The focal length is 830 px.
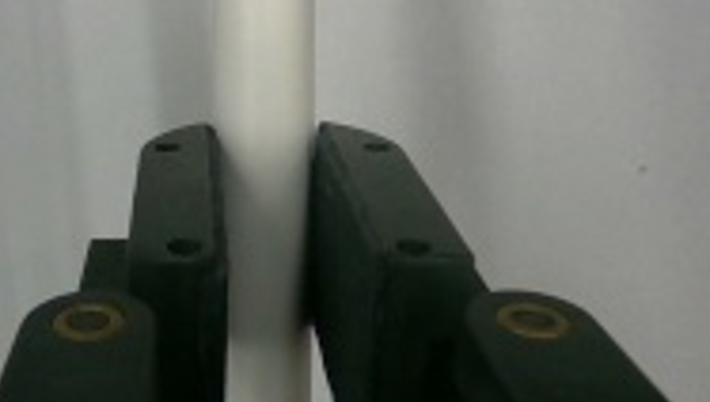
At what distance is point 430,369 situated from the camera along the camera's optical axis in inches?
3.19

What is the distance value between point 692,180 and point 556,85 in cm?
2.9

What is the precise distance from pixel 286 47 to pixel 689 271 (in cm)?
9.7

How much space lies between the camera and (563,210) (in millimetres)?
161

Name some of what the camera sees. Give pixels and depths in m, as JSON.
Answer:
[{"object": "marker", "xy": [263, 5], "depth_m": 0.098}]

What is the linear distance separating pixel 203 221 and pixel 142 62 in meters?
0.09

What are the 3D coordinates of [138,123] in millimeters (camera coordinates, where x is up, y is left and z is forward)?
(16, 43, 160)

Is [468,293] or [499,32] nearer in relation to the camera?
[468,293]

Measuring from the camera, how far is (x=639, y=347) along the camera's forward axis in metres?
0.16

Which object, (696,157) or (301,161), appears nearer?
(301,161)

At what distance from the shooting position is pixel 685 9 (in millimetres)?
163

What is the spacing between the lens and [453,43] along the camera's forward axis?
16.2 cm

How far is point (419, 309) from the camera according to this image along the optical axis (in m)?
0.08

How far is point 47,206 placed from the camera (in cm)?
15.9

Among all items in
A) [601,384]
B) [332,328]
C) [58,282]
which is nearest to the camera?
[601,384]

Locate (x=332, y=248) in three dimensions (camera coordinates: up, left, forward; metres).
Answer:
(-0.006, 0.003, 0.096)

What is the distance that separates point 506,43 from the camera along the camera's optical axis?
0.532ft

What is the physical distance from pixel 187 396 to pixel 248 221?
30 mm
